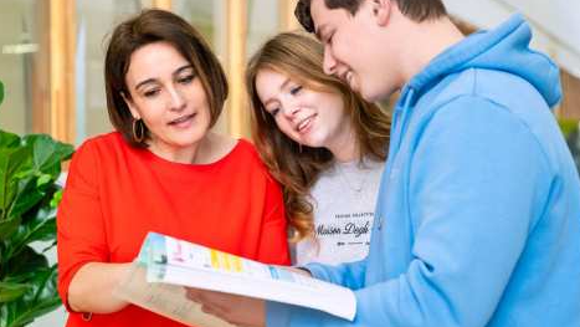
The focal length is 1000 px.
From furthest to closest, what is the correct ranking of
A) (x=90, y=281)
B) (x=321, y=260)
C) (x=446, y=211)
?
(x=321, y=260)
(x=90, y=281)
(x=446, y=211)

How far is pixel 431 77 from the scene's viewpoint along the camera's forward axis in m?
1.54

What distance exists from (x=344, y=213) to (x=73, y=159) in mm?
658

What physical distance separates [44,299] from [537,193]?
1.80m

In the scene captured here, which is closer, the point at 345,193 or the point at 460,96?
the point at 460,96

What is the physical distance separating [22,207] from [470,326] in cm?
171

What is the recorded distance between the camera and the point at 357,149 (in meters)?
2.49

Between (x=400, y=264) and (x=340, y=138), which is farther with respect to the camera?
(x=340, y=138)

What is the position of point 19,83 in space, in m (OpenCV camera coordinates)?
(-1.33, -0.39, 4.92)

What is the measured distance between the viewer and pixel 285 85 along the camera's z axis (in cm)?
235

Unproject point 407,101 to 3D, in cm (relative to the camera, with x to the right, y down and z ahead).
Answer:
(19, -10, 161)

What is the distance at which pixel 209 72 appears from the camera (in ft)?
7.32

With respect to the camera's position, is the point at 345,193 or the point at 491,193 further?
the point at 345,193

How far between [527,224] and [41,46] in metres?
4.14

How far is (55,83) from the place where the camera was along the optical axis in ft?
17.0

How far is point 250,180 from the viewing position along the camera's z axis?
7.61ft

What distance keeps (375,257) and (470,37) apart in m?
0.38

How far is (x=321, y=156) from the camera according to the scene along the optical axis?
2524 mm

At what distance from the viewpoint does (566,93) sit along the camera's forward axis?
8.61m

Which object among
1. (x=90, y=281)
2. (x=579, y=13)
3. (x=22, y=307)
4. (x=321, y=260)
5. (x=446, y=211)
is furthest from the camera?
(x=579, y=13)

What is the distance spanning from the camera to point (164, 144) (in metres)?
2.30

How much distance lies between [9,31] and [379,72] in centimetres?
360

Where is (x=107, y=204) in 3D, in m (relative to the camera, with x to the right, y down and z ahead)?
(-0.40, 0.09, 2.17)
